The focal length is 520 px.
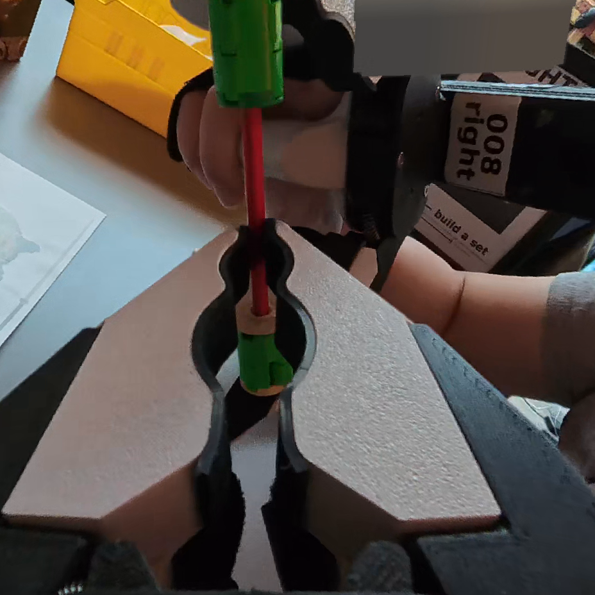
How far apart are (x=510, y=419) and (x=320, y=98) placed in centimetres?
14.5

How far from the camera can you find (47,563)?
59mm

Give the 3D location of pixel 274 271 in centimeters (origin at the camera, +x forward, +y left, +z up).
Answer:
(12.3, 0.6, 0.7)

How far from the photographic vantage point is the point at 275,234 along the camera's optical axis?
12.5 cm

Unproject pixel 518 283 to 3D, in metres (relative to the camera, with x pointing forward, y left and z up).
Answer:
(0.444, -0.181, 0.014)

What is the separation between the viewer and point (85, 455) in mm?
71

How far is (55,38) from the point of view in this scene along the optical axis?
0.567 m

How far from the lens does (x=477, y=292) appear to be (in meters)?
0.451

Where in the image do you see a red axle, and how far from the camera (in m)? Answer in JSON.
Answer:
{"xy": [254, 186], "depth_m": 0.131}

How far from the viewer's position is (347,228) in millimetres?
210

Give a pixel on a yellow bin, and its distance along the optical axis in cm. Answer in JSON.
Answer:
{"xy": [126, 52], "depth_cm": 49.2}

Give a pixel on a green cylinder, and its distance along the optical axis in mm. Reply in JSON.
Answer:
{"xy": [245, 49], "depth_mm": 109}

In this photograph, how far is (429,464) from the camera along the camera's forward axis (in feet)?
0.240

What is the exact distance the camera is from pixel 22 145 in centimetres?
39.0
